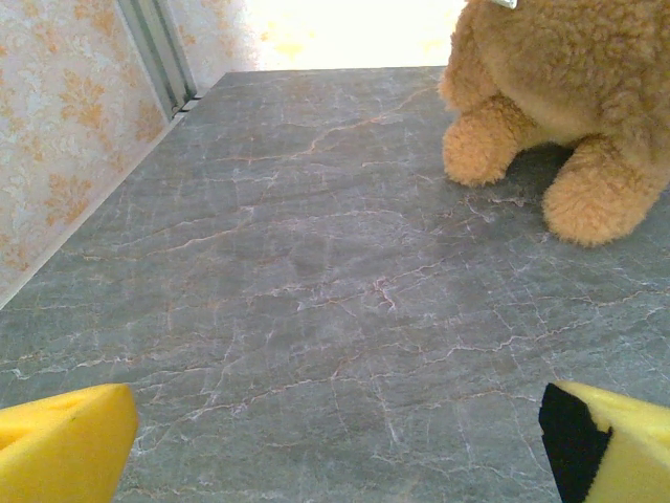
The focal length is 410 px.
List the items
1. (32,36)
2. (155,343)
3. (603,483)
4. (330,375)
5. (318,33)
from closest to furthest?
(603,483) < (330,375) < (155,343) < (32,36) < (318,33)

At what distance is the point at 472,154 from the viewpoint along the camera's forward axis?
0.254 metres

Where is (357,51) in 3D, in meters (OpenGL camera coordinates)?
(0.029, 0.208, -0.426)

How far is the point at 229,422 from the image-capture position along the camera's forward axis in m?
0.177

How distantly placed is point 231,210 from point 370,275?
114 mm

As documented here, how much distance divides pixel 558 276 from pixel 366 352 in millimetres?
108

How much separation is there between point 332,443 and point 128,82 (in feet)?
1.397

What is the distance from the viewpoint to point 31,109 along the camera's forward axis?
0.332 meters

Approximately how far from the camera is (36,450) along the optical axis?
0.221ft

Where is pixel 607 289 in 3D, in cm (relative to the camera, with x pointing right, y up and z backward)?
(13.7, -1.8, -20.2)

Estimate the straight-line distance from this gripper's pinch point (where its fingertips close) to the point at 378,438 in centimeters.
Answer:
8.4

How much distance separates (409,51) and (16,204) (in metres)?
0.380

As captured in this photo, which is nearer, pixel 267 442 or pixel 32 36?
pixel 267 442

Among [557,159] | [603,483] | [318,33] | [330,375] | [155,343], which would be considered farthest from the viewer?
[318,33]

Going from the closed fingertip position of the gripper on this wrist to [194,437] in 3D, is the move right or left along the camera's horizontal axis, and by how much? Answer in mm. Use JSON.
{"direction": "left", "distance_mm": 59}

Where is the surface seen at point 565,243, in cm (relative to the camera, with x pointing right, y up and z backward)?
(13.0, 0.5, -22.6)

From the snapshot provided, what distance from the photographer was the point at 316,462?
0.161 meters

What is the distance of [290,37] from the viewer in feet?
1.416

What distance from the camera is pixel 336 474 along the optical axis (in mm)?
158

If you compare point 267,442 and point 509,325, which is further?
point 509,325

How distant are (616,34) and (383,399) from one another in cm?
17.8

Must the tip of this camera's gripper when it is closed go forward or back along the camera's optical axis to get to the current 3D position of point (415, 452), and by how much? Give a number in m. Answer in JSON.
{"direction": "forward", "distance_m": 0.066}

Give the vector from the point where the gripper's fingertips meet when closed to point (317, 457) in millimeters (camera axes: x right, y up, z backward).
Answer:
(-6, -47, -69)

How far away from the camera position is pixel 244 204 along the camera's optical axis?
28.7cm

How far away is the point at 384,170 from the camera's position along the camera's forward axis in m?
0.296

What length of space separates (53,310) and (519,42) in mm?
286

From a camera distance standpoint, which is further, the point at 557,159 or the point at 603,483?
the point at 557,159
